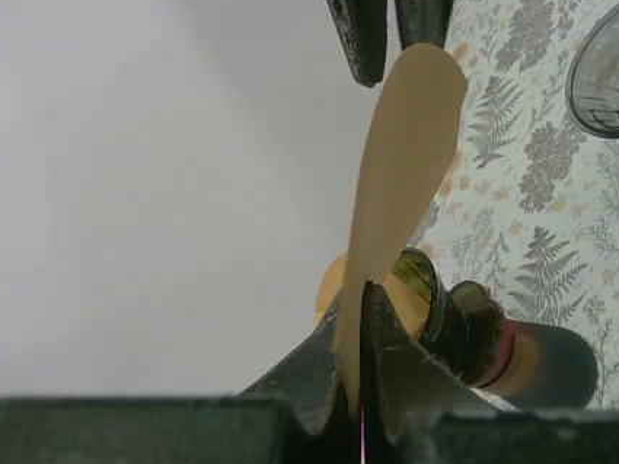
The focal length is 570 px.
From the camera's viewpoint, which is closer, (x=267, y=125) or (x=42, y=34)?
(x=42, y=34)

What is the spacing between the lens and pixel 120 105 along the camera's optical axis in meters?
0.728

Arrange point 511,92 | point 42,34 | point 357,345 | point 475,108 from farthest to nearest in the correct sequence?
point 475,108 > point 511,92 > point 42,34 > point 357,345

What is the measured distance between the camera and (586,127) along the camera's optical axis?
328 millimetres

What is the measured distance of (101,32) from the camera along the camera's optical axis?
2.373 feet

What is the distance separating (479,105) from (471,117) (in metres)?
0.021

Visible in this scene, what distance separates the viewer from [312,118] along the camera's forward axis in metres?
0.857

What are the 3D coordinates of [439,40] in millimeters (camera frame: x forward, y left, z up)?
(143, -33, 49)

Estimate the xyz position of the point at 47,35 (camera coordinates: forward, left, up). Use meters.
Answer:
(0.695, 0.305, 0.230)

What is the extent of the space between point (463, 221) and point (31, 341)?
53.0 centimetres

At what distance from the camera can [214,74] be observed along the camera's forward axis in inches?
31.10

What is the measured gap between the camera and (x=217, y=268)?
0.770 metres

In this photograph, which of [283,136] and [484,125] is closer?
[484,125]

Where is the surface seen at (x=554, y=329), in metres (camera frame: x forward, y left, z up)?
(0.510, -0.227, -0.091)

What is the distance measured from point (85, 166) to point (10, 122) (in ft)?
0.290

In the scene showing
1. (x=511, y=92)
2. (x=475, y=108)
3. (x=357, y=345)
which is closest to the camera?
(x=357, y=345)

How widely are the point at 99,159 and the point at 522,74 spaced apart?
552mm

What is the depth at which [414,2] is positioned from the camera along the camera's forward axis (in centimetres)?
13.5

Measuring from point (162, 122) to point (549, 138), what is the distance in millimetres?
483

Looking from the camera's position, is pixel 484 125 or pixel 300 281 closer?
pixel 484 125

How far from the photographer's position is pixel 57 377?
2.208 feet

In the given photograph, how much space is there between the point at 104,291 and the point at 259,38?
407 mm

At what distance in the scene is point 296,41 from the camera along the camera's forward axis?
0.853 m
